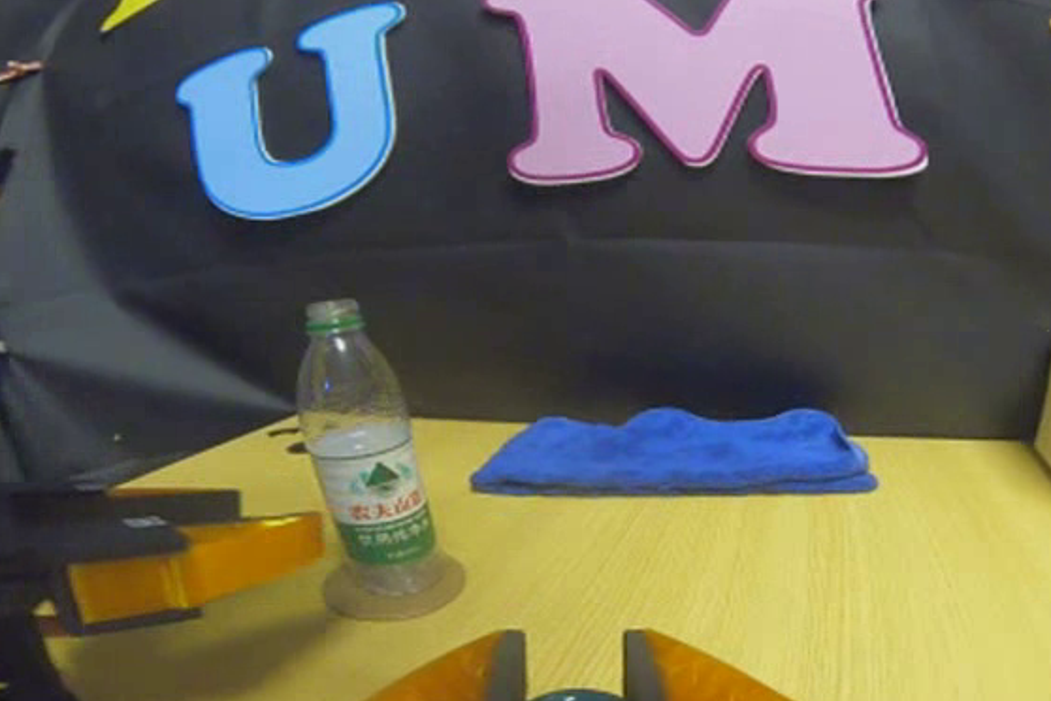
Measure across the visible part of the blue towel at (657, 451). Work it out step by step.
Actual size: about 35.8 cm
Edge pixels: (496, 453), (859, 450)
Size in the image = sqrt((859 - 496)^2 + (453 - 450)^2) = 363 px
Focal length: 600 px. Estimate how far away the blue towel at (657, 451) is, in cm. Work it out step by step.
Distance from the camera = focal length * actual size / size in the image = 600 * 35.8 / 363 = 59.2 cm
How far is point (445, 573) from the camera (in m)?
0.428
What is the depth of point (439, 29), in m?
0.495
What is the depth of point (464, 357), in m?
0.687
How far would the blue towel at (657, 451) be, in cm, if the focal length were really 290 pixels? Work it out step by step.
Distance from the camera = focal length * actual size / size in the image = 290 * 35.8 / 363 = 28.6 cm
